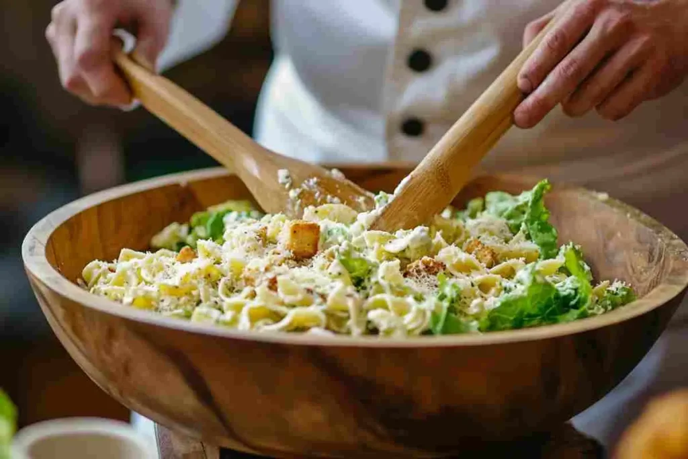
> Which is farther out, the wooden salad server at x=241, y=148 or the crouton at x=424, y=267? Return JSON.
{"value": "wooden salad server"}
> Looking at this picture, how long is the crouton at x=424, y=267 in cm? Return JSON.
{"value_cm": 2.5}
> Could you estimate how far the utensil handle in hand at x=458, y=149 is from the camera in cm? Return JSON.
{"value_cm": 94.6}
